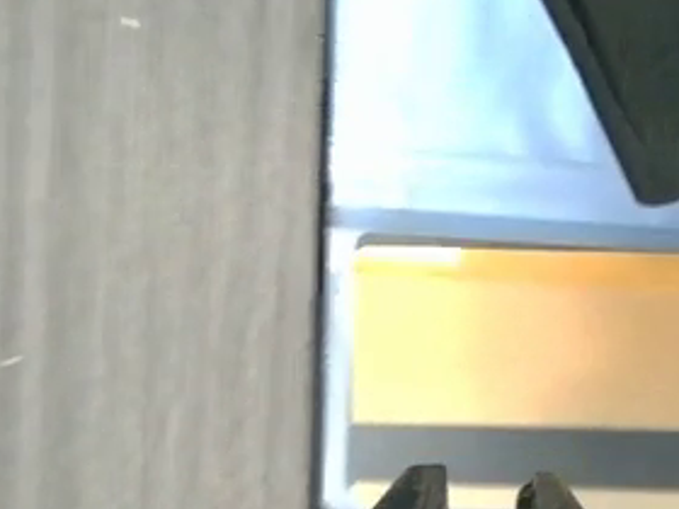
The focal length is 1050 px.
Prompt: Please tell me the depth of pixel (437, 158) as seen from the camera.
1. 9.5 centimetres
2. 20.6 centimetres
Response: 2.

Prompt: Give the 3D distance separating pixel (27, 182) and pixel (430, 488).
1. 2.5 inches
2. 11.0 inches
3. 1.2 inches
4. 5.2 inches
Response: 4.

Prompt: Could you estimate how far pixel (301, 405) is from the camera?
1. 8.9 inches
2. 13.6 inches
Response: 1.

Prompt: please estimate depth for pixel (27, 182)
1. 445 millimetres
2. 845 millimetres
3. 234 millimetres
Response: 3.

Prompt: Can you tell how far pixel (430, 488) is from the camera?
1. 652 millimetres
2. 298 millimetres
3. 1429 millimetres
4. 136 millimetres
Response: 4.

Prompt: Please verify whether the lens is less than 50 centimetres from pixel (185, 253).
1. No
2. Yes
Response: 2.

